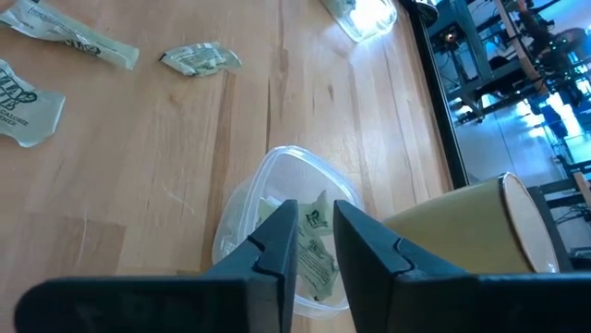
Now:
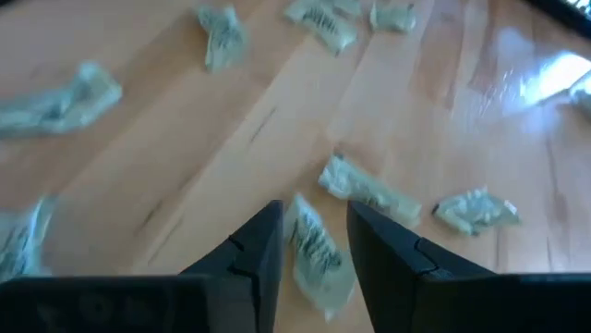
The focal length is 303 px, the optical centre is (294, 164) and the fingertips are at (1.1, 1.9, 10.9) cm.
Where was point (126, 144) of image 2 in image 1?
out of view
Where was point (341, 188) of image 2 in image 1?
[32, 27]
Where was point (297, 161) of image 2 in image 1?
out of view
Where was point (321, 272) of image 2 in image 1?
[11, 108]
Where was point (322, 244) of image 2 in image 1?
[7, 82]
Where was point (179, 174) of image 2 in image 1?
out of view
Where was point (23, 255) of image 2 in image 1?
out of view
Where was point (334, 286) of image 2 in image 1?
[31, 119]
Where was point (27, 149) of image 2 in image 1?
out of view
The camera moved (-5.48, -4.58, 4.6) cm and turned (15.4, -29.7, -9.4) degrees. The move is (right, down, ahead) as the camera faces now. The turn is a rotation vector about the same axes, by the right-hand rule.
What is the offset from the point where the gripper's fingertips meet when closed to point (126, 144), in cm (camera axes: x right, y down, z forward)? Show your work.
Match in image 1: out of view, so can't triangulate
Depth ≈ 14.8 cm
Right of the camera = (x − centre x) × depth / focal length = (126 − 294) × 14.8 / 303 = -8.2 cm
Down from the camera = (y − centre y) × depth / focal length = (144 − 164) × 14.8 / 303 = -1.0 cm
Offset = (right, down, depth) − fingertips = (-8.2, -1.0, 14.8) − (1.1, 1.9, 10.9) = (-9.3, -2.9, 3.9) cm
Between the fingers? no
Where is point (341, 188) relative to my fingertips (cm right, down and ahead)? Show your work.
Match in image 1: (32, 27)
Lens distortion: small
Corrected for the turn = (32, 27) rotated by (-15.4, 29.7, 9.4) degrees = (255, 117)
Disparity in x = 255 − 341 = -86 px
Pixels from centre = 255 − 294 = -39 px
Depth = (focal length × move right − pixels from centre × move ahead) / disparity = (303 × (-5.48) − (-39) × 4.6) / (-86) = (-1660.44 − (-179.4)) / (-86) = -1481.04 / (-86) = 17.2 cm
Right of the camera = (x − centre x) × depth / focal length = (341 − 294) × 17.2 / 303 = 2.7 cm
Down from the camera = (y − centre y) × depth / focal length = (188 − 164) × 17.2 / 303 = 1.4 cm
Offset = (right, down, depth) − fingertips = (2.7, 1.4, 17.2) − (1.1, 1.9, 10.9) = (1.6, -0.5, 6.3) cm
Between the fingers? no
